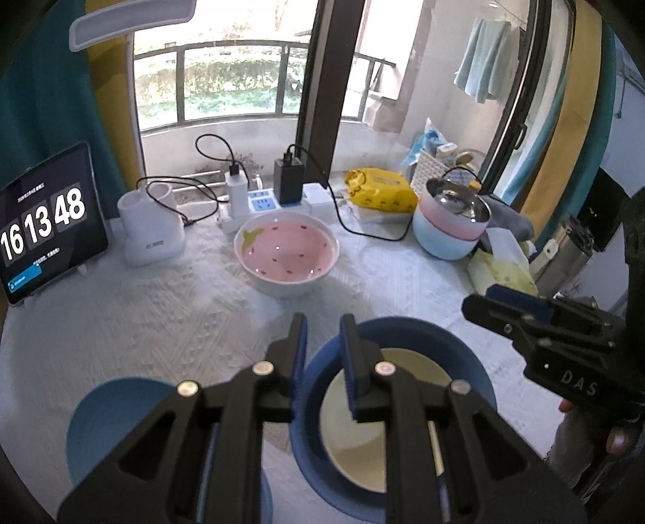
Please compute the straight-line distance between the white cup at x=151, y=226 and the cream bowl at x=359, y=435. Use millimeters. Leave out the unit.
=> 361
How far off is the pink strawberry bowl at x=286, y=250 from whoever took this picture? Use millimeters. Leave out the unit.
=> 329
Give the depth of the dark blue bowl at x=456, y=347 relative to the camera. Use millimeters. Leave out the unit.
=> 183
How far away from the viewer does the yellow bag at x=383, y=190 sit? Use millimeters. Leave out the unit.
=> 390
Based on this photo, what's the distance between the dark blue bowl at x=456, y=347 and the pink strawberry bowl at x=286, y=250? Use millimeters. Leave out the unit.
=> 236
